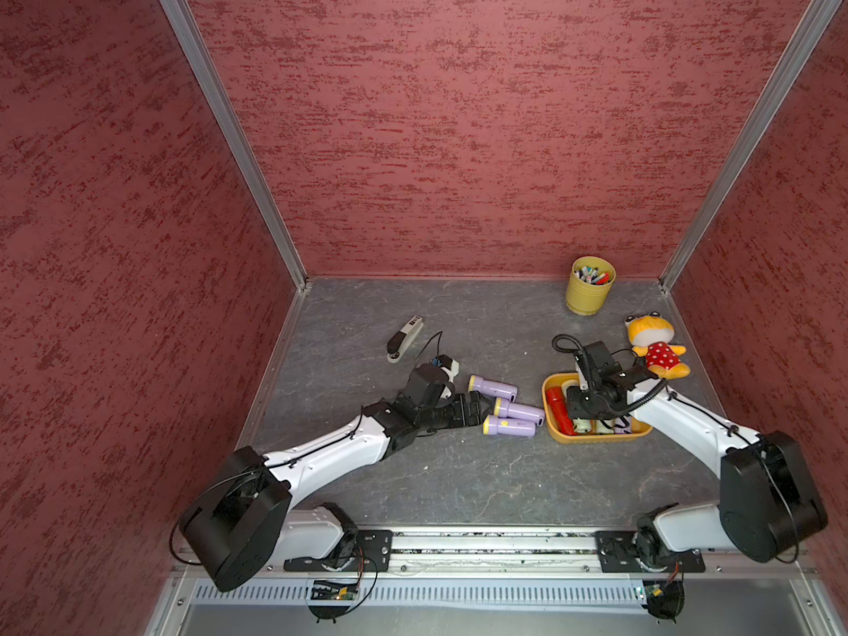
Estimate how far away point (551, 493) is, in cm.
83.0
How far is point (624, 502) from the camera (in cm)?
81.9
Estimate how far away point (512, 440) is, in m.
0.902
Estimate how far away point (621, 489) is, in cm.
83.8
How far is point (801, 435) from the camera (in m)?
0.774
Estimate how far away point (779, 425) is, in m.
0.843
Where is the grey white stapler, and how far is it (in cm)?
(412, 328), 105.9 cm
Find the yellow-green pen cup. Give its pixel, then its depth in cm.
(590, 281), 105.1 cm
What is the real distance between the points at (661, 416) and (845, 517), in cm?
45.9
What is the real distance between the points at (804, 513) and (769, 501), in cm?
5.2
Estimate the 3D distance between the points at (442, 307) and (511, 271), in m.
0.261
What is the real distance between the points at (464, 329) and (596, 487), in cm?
52.2
